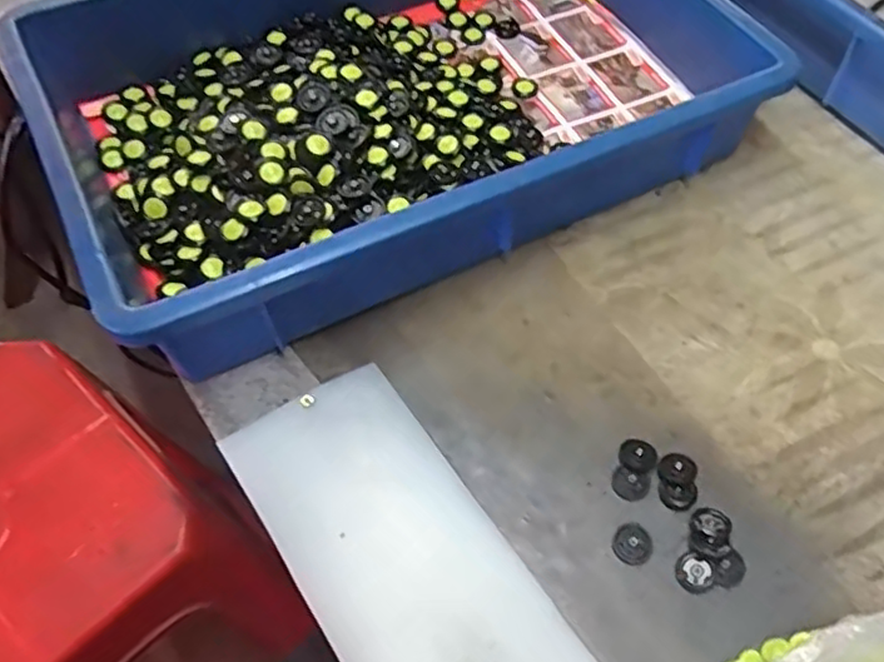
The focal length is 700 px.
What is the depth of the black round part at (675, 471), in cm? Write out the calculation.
Opposite edges: (657, 469), (698, 469)
Real size ≈ 2.2 cm
Size in pixels = 698 - 657 = 41 px
Distance = focal length · real size / size in pixels = 700 · 2.2 / 41 = 37.6 cm
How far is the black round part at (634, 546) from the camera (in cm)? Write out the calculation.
Opposite edges: (632, 522), (632, 566)
Real size ≈ 2.2 cm
Size in pixels = 566 - 522 = 44 px
Distance = focal length · real size / size in pixels = 700 · 2.2 / 44 = 35.0 cm
